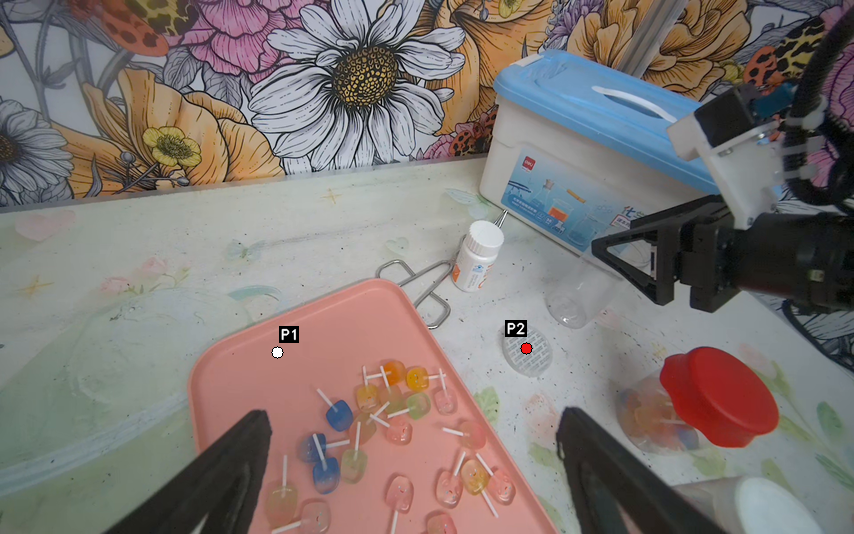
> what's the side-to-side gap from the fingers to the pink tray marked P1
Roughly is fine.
145 millimetres left, more or less.
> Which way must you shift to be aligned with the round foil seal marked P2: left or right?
I'm going with right.
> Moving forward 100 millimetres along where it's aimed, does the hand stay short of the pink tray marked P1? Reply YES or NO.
YES
